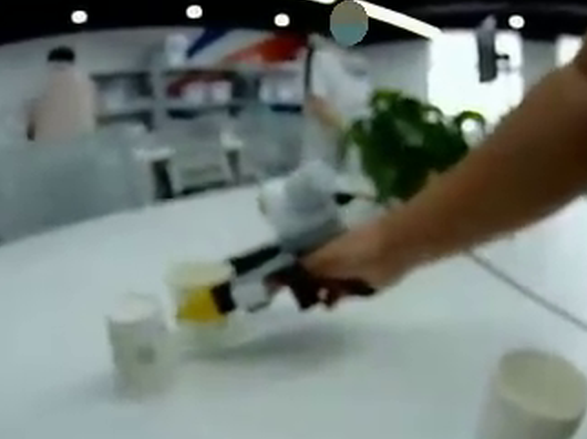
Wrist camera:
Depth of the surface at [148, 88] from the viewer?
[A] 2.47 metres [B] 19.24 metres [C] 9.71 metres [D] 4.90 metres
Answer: [D] 4.90 metres
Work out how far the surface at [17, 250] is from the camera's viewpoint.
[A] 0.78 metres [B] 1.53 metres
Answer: [A] 0.78 metres
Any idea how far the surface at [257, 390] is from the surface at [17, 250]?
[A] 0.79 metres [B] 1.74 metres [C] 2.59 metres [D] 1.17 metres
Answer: [A] 0.79 metres
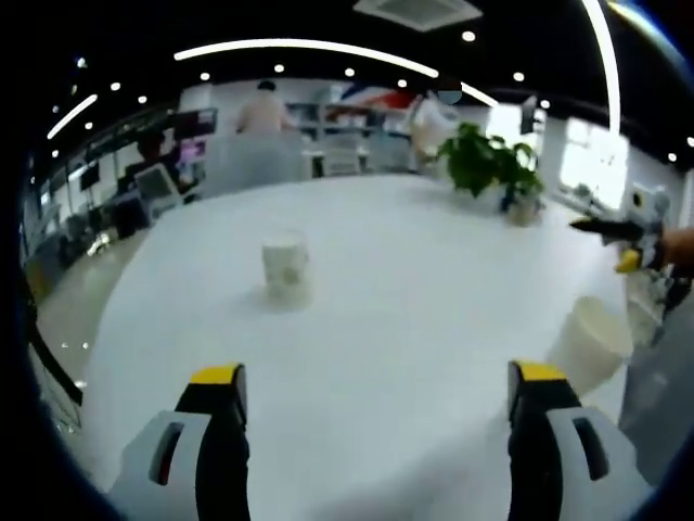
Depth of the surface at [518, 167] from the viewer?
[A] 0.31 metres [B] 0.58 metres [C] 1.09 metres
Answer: [B] 0.58 metres
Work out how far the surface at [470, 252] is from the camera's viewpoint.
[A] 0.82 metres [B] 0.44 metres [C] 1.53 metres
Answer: [B] 0.44 metres
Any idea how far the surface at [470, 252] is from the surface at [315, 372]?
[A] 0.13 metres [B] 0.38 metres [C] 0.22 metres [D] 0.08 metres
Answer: [B] 0.38 metres
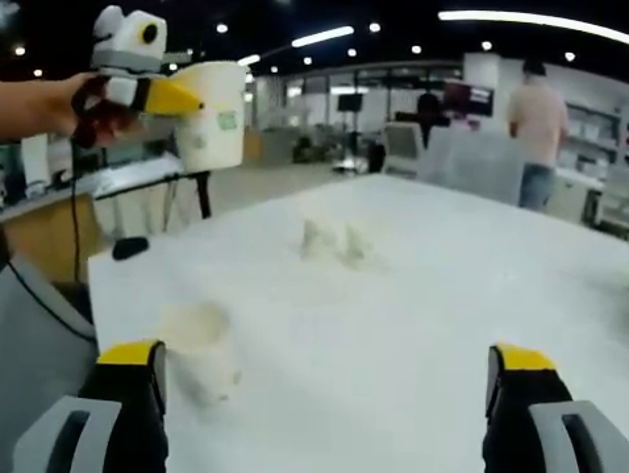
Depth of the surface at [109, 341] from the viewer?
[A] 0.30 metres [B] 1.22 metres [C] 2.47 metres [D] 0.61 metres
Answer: [A] 0.30 metres
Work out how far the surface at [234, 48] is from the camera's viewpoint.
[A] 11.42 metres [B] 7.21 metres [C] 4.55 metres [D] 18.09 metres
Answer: [C] 4.55 metres
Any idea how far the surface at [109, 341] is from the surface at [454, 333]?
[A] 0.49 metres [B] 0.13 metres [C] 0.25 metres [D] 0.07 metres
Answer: [A] 0.49 metres
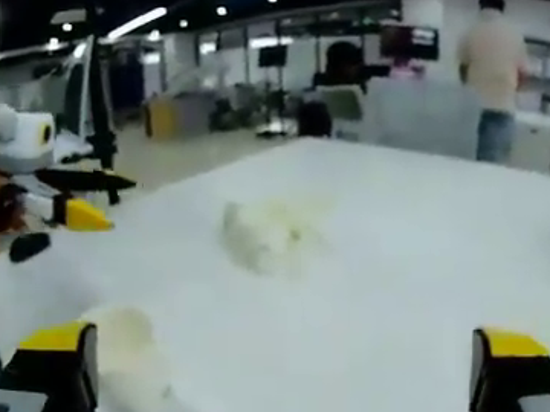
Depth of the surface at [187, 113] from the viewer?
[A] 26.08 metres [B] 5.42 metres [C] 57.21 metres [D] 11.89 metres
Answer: [B] 5.42 metres
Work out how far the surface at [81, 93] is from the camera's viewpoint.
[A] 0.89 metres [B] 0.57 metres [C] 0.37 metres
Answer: [B] 0.57 metres
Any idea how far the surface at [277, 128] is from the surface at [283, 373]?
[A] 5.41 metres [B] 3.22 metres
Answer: [A] 5.41 metres
